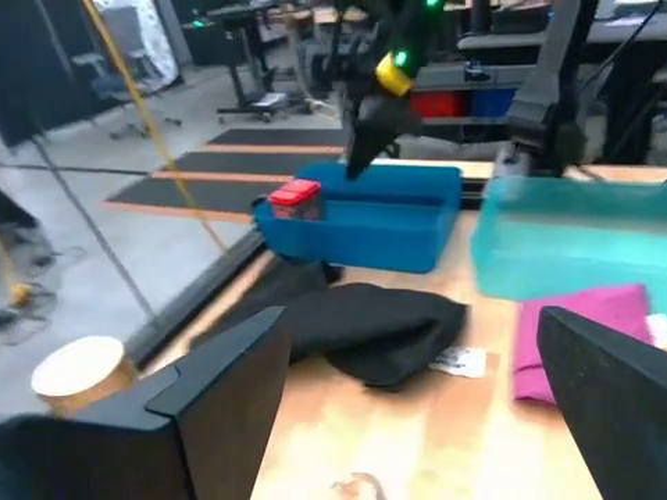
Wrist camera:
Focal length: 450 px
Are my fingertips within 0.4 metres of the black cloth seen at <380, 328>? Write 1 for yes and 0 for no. 1
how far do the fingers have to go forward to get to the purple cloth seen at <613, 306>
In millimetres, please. 255 millimetres
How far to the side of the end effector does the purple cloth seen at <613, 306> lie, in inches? right: 7.9 inches
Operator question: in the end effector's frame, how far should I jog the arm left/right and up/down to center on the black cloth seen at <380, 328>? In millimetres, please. left: 1 millimetre, down: 150 millimetres
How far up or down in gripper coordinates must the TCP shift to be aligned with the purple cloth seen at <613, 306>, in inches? down: 4.7 inches
